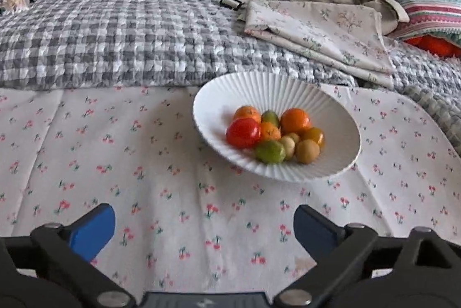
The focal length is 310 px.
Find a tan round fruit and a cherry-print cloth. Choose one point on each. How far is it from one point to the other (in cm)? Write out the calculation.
Tan round fruit: pixel (308, 151), depth ≈ 33.0 cm
Cherry-print cloth: pixel (50, 163), depth ≈ 33.1 cm
Gap across the image ≈ 29.6 cm
Depth gap = 33.1 - 33.0 = 0.1 cm
Straight-line distance = √(gap across the image² + depth gap²) = √(29.6² + 0.1²) = 29.6 cm
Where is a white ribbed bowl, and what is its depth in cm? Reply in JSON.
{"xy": [245, 92], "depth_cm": 43.3}
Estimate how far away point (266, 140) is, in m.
0.324
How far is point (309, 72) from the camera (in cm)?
49.3
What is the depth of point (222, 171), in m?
0.346
